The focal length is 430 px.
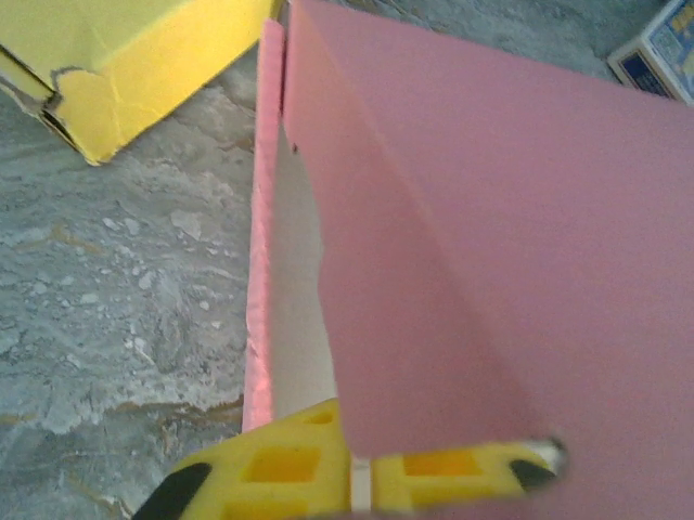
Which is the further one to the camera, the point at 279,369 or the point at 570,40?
the point at 570,40

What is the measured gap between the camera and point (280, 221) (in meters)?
0.137

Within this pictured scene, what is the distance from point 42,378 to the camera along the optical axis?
11.5cm

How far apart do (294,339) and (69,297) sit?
0.216ft

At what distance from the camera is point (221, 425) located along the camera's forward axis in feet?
0.422

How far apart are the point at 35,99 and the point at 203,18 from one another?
45 millimetres

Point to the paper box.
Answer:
(489, 238)

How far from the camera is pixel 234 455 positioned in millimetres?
66

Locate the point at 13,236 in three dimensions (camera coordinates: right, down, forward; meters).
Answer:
(-0.094, -0.007, 0.117)

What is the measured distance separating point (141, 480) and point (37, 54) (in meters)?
0.112

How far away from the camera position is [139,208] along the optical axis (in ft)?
0.421

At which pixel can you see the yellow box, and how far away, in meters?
[142,65], 0.104 meters

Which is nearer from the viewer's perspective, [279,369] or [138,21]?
[138,21]

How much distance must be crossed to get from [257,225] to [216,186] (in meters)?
0.018

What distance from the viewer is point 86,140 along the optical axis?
11.1 centimetres

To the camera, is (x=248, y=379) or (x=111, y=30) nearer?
(x=111, y=30)

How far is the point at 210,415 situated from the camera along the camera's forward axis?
128 mm

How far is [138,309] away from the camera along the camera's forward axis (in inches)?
4.92

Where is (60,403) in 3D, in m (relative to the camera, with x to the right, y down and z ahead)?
(-0.081, 0.039, 0.116)
